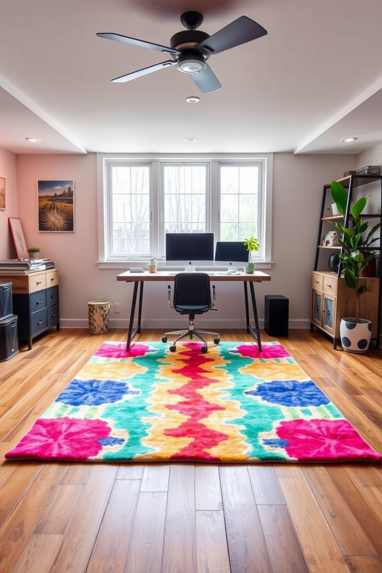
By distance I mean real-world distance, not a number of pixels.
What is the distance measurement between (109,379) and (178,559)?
1.96 metres

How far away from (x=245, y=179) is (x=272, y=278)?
138cm

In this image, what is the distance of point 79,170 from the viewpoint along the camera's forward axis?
5082 millimetres

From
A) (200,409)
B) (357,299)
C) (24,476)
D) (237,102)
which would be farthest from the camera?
(357,299)

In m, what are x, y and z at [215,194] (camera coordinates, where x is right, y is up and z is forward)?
(0.33, 1.23, 5.17)

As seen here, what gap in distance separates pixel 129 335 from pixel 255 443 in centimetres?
222

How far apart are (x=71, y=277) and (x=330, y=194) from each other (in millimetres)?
3566

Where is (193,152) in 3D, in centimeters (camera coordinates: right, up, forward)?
(3, 177, 509)

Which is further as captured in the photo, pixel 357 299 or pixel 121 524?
pixel 357 299

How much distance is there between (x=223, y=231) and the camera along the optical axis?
5.24 meters

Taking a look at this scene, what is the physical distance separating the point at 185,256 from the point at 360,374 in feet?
7.56

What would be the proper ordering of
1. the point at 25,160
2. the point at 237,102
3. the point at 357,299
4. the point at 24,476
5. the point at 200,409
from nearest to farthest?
the point at 24,476, the point at 200,409, the point at 237,102, the point at 357,299, the point at 25,160

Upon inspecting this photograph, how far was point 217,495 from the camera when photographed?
1766 millimetres

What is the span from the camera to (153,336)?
15.8 feet

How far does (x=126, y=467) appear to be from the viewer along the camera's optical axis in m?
1.99

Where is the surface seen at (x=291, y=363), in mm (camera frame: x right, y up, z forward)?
(956, -730, 3658)

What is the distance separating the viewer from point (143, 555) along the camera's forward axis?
141cm

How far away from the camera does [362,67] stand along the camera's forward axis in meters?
2.59

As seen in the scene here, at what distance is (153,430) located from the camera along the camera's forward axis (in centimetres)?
233

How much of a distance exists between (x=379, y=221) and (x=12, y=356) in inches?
167

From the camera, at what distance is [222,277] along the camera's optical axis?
4.13 meters

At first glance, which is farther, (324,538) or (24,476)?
(24,476)

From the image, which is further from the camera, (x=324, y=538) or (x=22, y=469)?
(x=22, y=469)
